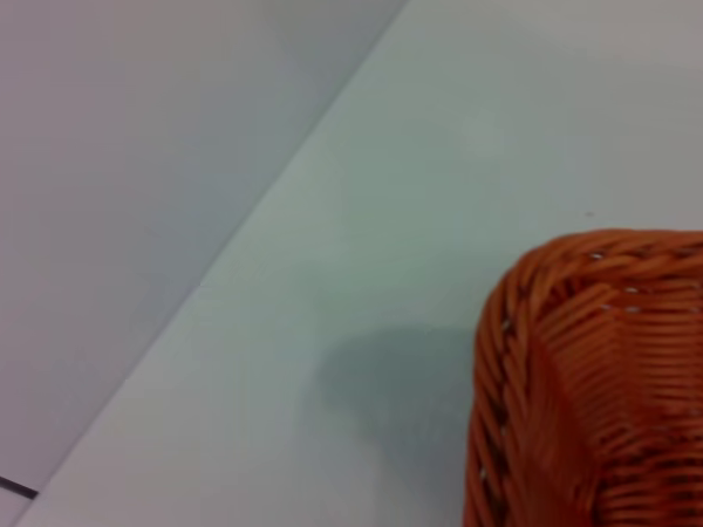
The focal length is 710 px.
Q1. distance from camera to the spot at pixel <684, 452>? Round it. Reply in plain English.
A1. Maybe 25 centimeters.

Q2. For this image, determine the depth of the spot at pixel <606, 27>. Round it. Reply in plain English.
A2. Around 36 centimeters.

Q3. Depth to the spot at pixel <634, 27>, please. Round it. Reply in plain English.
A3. The camera is 36 centimeters from the spot at pixel <634, 27>.

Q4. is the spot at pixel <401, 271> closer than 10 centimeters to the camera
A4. nope

